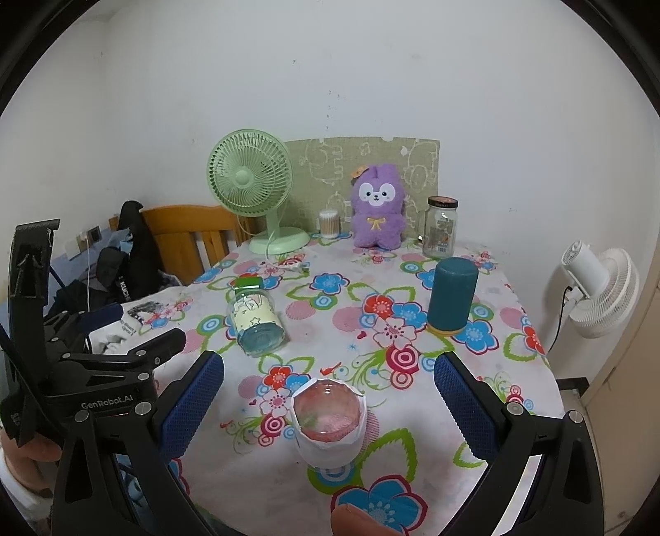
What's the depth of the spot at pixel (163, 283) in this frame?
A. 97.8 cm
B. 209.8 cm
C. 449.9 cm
A
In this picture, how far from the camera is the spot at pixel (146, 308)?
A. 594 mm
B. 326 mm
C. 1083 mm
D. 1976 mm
A
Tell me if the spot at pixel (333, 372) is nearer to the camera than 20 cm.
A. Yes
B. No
B
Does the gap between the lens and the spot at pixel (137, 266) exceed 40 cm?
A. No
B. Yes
B
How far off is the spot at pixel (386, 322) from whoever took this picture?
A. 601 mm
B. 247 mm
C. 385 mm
C
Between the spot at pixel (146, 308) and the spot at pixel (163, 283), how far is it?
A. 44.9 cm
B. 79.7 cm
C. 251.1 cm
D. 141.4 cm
A
